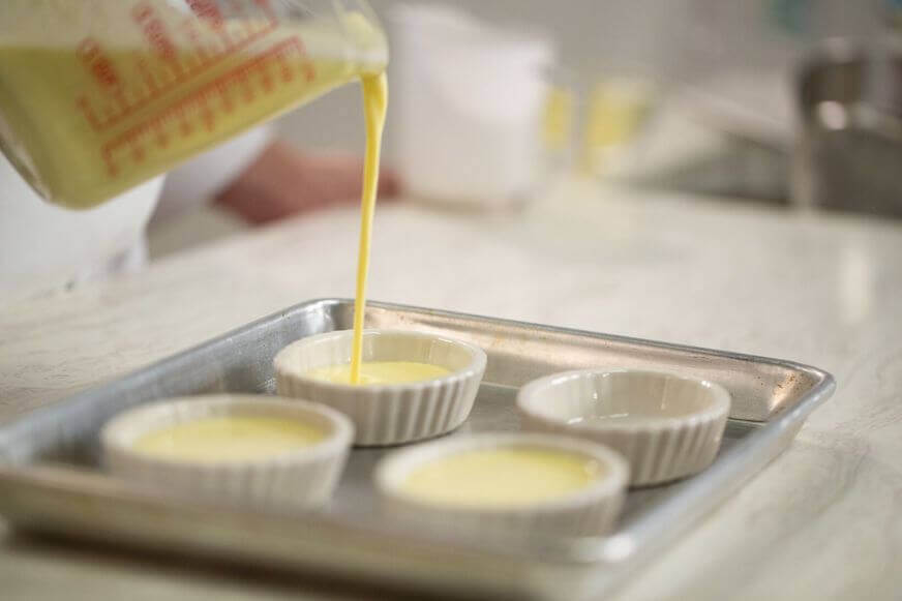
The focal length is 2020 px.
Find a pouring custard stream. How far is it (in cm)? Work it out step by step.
Location: (366, 205)
Endpoints: (354, 382), (379, 74)
Size in pixels = √((379 - 354)² + (382 - 74)²) = 309 px
Actual size ≈ 14.5 cm
Distance = focal length × actual size / size in pixels = 2020 × 14.5 / 309 = 94.8 cm
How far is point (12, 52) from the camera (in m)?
0.898
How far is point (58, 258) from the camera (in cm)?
112.1
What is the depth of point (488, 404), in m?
0.947
